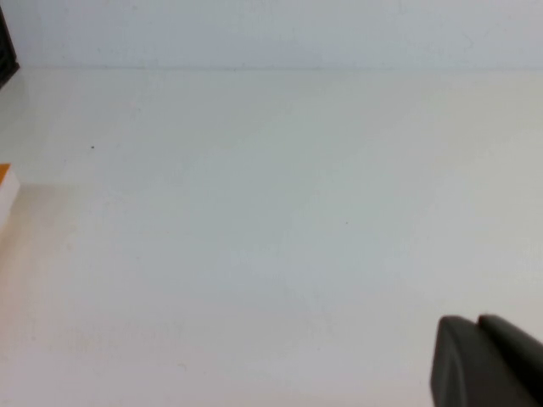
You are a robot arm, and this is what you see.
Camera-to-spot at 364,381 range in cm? 27.8 centimetres
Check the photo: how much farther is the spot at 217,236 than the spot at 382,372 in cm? 7.9 centimetres
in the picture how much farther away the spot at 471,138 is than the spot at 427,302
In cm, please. 14.8 centimetres
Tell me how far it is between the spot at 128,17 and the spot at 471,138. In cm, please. 36.5 centimetres
